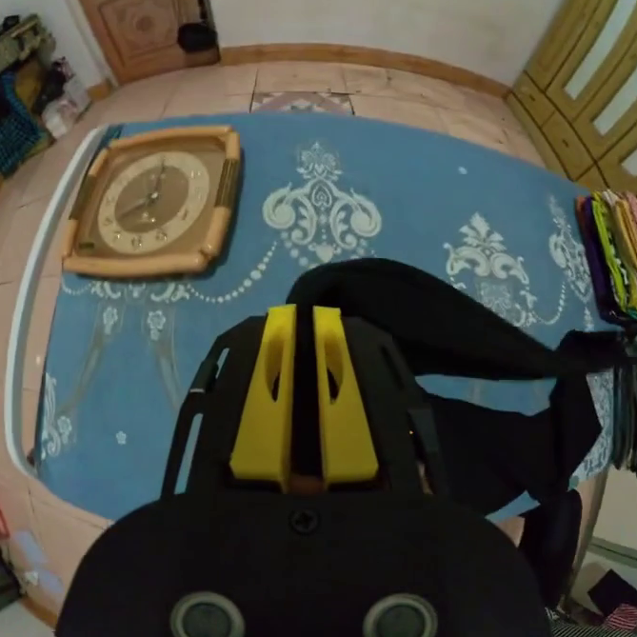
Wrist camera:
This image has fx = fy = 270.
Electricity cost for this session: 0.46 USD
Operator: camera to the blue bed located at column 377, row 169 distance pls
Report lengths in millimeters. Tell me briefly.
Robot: Looks like 579 mm.
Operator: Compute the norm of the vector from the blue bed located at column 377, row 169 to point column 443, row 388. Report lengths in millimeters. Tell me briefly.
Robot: I get 511 mm.
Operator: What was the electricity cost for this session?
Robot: The electricity cost for this session was 0.46 USD.
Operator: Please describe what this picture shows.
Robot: A black gripper with yellow fingers is positioned above a surface with a blue patterned cover, in a room with a tiled floor and wooden furniture.
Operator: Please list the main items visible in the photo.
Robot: Clock, blue patterned cloth, black fabric, folded textiles, gripper, wooden cabinet
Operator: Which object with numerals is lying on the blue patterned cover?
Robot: A wood-framed clock
